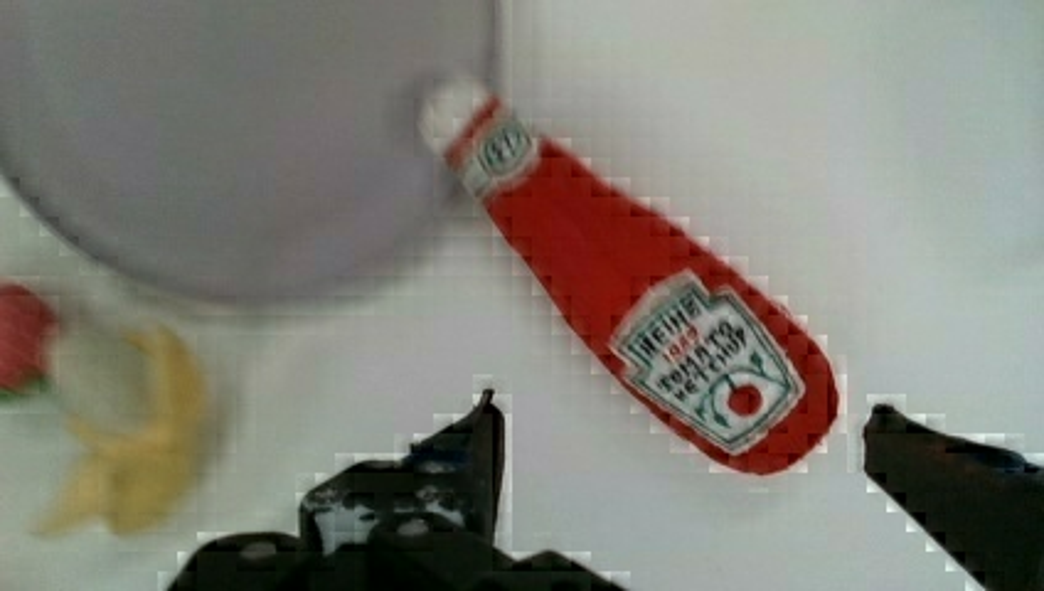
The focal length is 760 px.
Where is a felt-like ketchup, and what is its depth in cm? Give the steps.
Pixel: (705, 350)
Edges: (576, 332), (664, 219)
Size in the image = √((664 − 576)² + (332 − 219)²) = 143 px
Actual size ≈ 5.9 cm
Depth = focal length × actual size / size in the image = 760 × 5.9 / 143 = 31.4 cm
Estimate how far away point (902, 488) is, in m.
0.149
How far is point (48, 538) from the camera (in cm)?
33.7
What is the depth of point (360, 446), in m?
0.342
